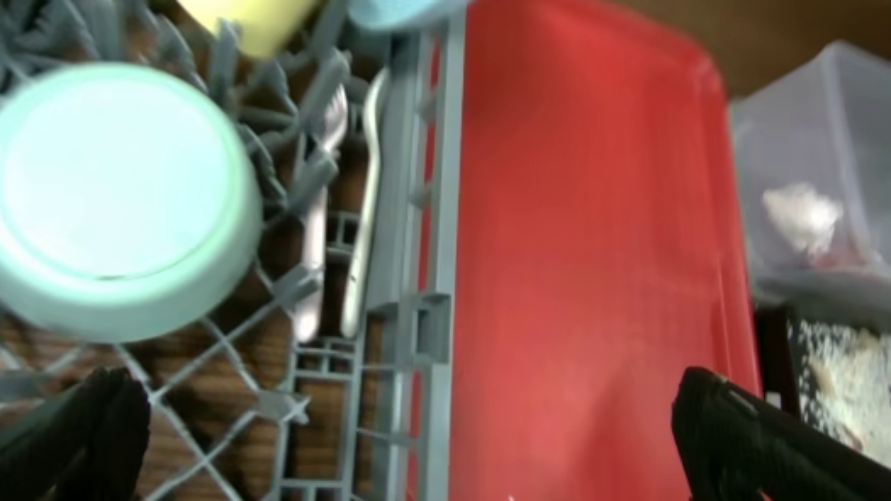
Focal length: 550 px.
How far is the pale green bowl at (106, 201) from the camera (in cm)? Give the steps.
Actual span ≈ 10.9 cm
Opposite edges: (111, 63), (111, 342)
Span in pixels = 342 - 63 = 279 px
Depth = focal length × actual span / span in pixels = 550 × 10.9 / 279 = 21.5 cm
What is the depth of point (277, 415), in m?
0.214
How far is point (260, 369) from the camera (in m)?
0.290
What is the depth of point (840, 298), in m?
0.454
